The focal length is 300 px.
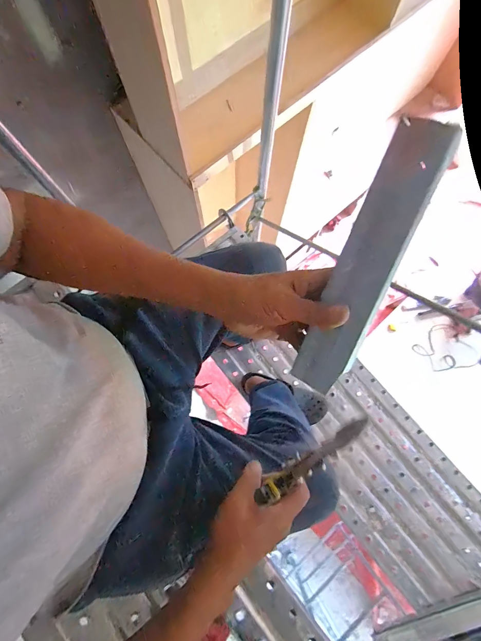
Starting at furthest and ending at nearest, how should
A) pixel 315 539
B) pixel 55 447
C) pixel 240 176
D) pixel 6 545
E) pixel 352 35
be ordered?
pixel 315 539 > pixel 240 176 > pixel 352 35 > pixel 55 447 > pixel 6 545

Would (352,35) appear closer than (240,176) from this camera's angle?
Yes

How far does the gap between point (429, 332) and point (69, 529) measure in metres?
2.64

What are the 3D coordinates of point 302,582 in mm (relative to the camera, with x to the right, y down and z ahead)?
(437, 1831, 2111)

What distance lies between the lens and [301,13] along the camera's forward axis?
39.51 inches

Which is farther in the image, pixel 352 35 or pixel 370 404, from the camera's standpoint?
pixel 352 35

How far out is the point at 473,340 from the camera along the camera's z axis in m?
2.22

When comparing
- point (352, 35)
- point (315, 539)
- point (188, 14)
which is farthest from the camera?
point (315, 539)

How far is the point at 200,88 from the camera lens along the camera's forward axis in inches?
40.87

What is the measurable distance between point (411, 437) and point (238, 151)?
106.2 cm

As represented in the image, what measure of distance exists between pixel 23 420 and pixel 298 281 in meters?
0.26

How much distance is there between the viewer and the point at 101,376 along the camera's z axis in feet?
1.02

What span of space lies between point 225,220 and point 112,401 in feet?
3.03

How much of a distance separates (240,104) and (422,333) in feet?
6.90

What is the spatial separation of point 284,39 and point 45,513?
3.024 ft

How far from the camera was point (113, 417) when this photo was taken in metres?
0.32

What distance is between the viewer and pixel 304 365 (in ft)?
0.99

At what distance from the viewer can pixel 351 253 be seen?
282 mm

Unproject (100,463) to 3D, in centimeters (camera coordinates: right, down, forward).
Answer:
(-13.3, 13.6, 28.9)

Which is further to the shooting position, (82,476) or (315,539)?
(315,539)

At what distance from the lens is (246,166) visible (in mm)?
1819

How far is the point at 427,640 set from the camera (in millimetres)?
762

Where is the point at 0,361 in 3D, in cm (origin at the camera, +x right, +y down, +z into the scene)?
(-16.8, 2.9, 21.1)
